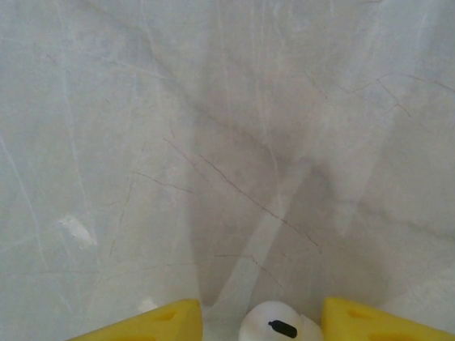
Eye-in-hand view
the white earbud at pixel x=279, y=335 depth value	3 inches
